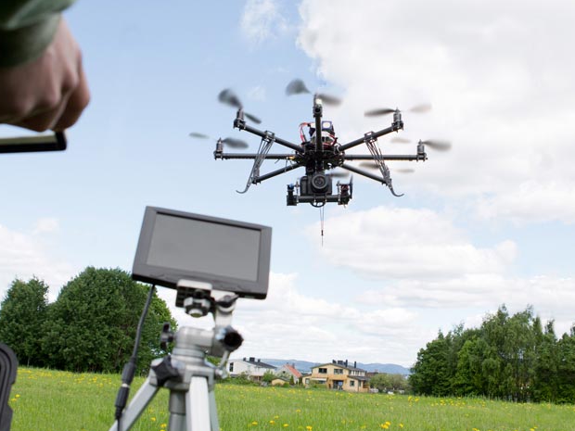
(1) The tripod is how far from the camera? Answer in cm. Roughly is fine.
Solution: Roughly 110 cm from the viewpoint.
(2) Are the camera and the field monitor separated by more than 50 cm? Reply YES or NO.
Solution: YES.
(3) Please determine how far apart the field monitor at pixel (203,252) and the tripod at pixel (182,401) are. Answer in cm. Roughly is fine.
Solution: roughly 23 cm
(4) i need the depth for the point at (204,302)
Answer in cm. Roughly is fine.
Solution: The point at (204,302) sits about 107 cm away.
